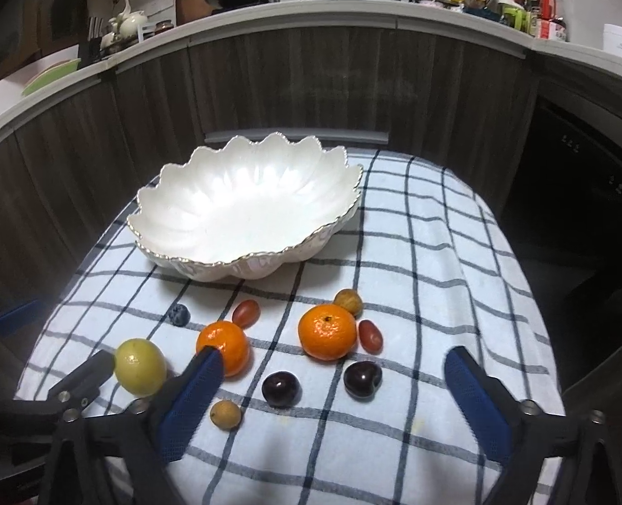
Prompt: How far away does the point at <118, 165> sit from the point where this was shot? Roughly is fine.
Response: 0.87 m

Prompt: From the camera, how far is the point at <410, 225>? Roughly is fine.
Response: 0.34 m

Prompt: How much farther than the point at <500, 437> is the point at <392, 463> from the camera? Roughly is fine.
Response: 0.09 m

Prompt: depth from camera for the point at <171, 442>
Roughly is fine.
Response: 0.06 m

Prompt: How far off is the point at <447, 454> from whoever took this picture? Roughly is fine.
Response: 0.14 m

